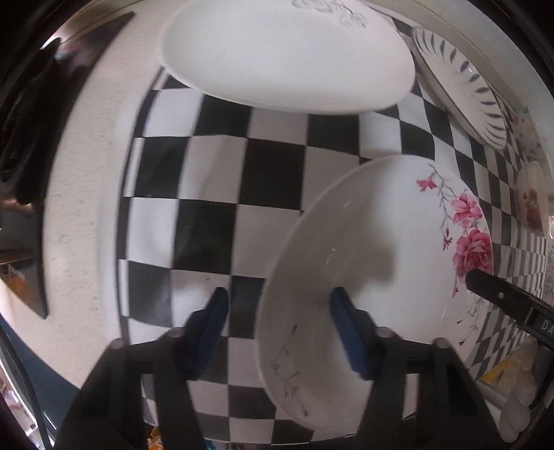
* **distance camera to the black-and-white chequered worktop at pixel [214, 180]:** 0.149 m.
* **direct distance the point at [238, 252]–the black-and-white chequered worktop at pixel [214, 180]:** 0.057 m.
* **the point at [205, 225] distance from viewpoint:** 0.149 m.
* **estimated depth of the point at [264, 252]:** 0.155 m.
* **distance from camera to the point at [136, 103]:** 0.135 m.
* **distance camera to the point at [113, 281]:** 0.138 m.
* **the point at [407, 147] depth:** 0.169 m.
